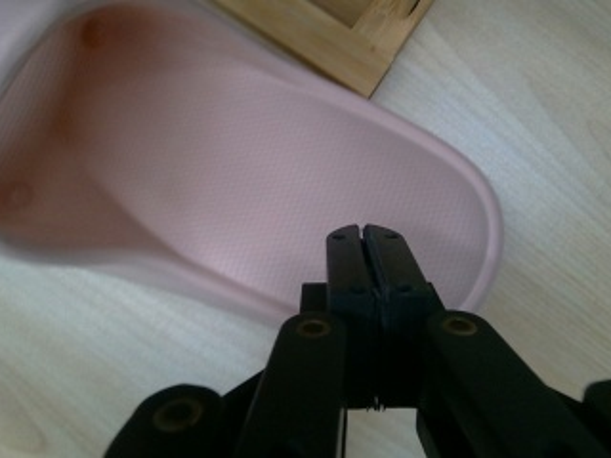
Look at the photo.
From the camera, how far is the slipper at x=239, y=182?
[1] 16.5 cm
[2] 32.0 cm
[1]
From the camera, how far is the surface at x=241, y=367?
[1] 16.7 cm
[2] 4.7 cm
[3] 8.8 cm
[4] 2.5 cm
[1]
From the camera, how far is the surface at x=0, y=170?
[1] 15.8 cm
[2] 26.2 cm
[1]
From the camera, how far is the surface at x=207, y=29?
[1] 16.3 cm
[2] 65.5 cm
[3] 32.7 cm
[1]
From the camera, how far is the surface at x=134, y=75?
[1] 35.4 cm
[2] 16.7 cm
[2]
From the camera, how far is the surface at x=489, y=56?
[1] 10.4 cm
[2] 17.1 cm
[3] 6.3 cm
[2]
